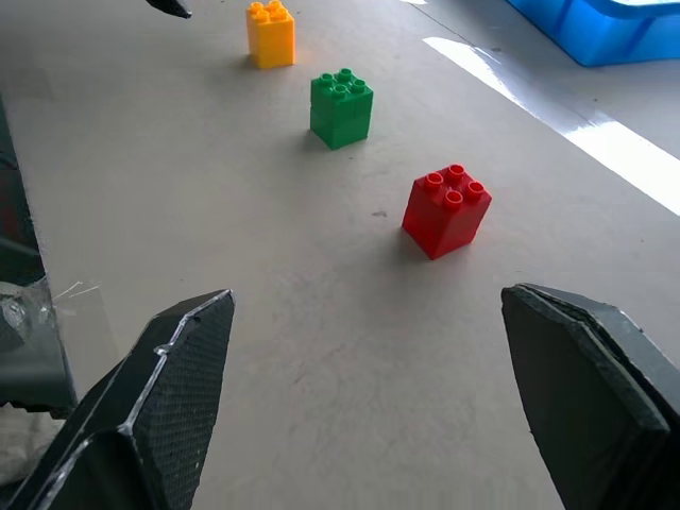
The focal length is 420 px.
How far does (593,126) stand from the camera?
0.323 meters

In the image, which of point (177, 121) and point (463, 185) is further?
point (177, 121)

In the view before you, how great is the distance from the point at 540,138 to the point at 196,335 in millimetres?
304

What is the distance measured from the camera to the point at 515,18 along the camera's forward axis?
0.439 metres

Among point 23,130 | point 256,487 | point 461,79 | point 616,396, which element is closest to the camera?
point 616,396

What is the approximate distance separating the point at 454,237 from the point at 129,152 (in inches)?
8.20

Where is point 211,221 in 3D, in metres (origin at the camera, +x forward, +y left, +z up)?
(0.236, 0.069, 0.018)

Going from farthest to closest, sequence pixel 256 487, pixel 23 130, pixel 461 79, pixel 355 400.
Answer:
pixel 461 79, pixel 23 130, pixel 355 400, pixel 256 487

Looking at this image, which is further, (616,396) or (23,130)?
(23,130)

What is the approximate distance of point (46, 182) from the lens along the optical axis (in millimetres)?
248

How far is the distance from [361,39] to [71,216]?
0.290 m

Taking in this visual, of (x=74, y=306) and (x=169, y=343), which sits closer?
(x=169, y=343)

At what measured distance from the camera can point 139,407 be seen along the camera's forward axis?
60mm

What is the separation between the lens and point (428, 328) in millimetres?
198

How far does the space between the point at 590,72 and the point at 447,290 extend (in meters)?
0.305

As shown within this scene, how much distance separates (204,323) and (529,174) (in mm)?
257

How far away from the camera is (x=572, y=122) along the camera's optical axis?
324mm

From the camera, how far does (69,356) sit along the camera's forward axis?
0.595 feet

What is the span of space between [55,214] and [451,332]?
0.223 meters

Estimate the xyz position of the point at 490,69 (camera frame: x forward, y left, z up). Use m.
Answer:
(0.368, -0.138, 0.163)

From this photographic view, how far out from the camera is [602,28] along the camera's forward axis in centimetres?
35.5

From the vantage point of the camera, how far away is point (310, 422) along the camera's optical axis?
0.555 feet

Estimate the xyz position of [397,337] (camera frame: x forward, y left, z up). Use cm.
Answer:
(19.5, -3.0, -3.9)
